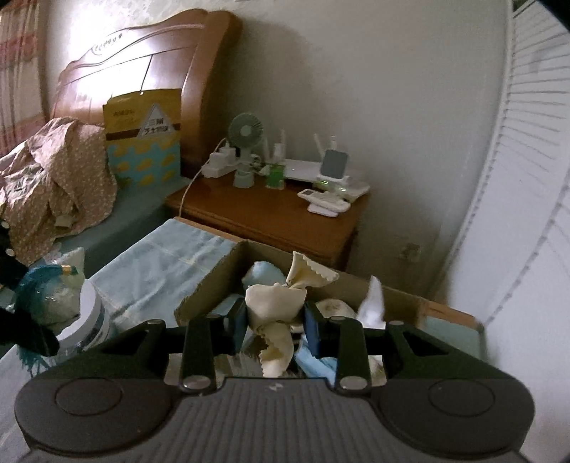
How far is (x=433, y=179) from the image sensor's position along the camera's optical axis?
2.277ft

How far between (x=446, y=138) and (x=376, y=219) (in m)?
0.370

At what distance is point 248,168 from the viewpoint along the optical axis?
2.393 ft

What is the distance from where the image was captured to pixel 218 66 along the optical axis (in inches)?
27.06

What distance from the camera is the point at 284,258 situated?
30.4 cm

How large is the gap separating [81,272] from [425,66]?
856mm

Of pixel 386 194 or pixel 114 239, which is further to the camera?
pixel 386 194

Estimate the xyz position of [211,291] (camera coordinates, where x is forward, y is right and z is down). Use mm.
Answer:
(272, -67, 48)

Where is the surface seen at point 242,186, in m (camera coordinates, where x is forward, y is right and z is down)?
(0.741, -0.093, -0.170)

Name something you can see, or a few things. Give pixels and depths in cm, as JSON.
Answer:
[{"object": "white jar", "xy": [94, 316], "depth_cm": 21.7}, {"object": "fan", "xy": [246, 133], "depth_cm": 67.5}, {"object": "wooden nightstand", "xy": [271, 214], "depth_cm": 63.0}, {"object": "floral garment", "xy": [52, 185], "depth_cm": 54.3}]

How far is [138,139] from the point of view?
0.675 metres

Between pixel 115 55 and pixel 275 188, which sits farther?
pixel 115 55

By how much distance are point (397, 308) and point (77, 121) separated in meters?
1.082

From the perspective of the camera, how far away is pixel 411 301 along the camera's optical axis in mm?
254

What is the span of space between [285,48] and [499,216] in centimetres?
77.8

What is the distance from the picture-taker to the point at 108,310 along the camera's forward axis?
29.7 cm

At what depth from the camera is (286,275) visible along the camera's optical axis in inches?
12.15

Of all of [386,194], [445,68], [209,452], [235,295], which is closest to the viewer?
[209,452]
